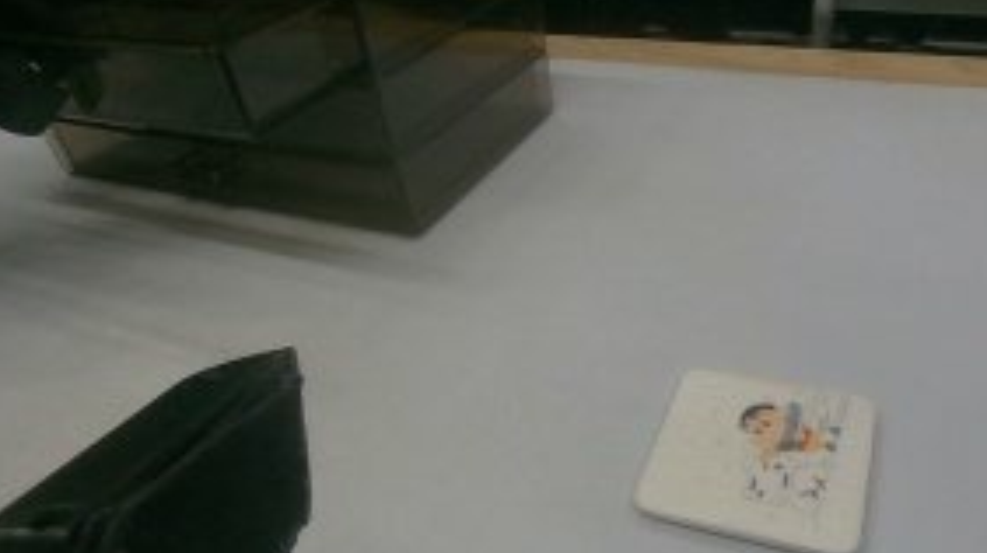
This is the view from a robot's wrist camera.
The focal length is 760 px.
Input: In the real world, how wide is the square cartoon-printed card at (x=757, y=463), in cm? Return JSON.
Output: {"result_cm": 5.7}
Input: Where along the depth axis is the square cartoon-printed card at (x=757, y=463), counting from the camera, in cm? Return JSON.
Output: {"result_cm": 21.0}
